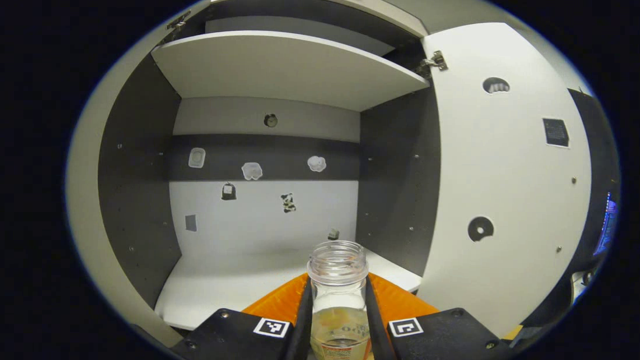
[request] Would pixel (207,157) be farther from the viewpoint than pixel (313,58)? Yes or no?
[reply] Yes.
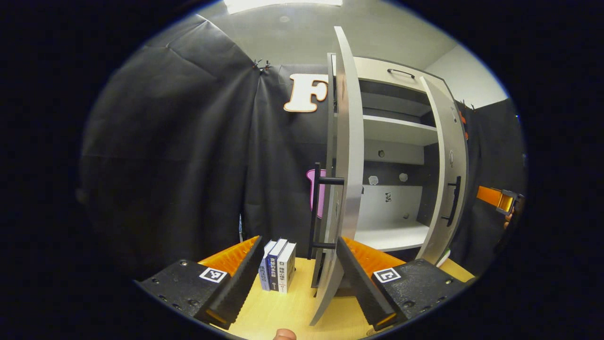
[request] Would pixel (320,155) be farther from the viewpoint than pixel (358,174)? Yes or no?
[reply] Yes.
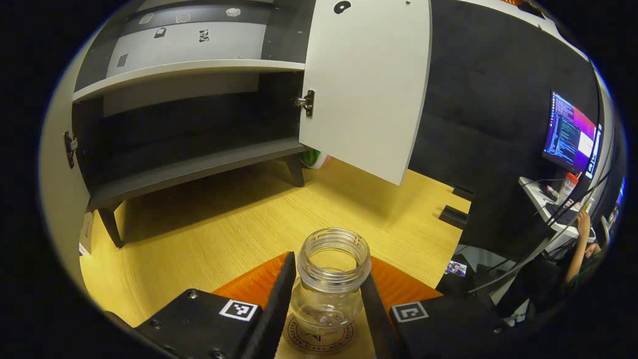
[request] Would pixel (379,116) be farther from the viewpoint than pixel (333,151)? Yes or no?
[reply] No.
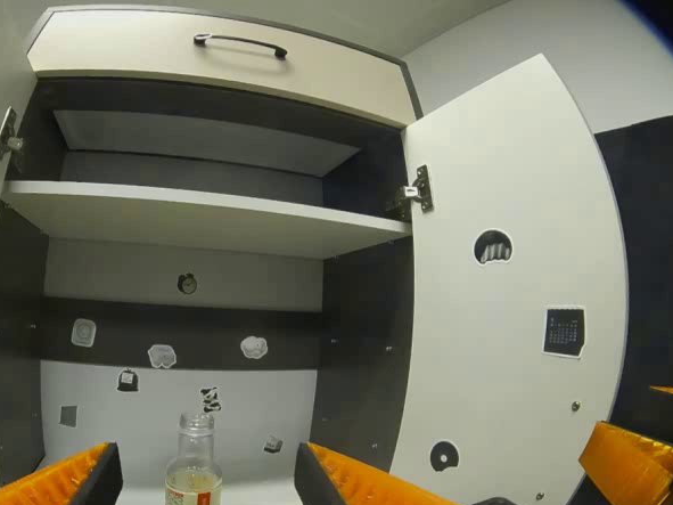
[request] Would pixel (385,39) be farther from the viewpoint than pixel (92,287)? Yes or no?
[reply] Yes.
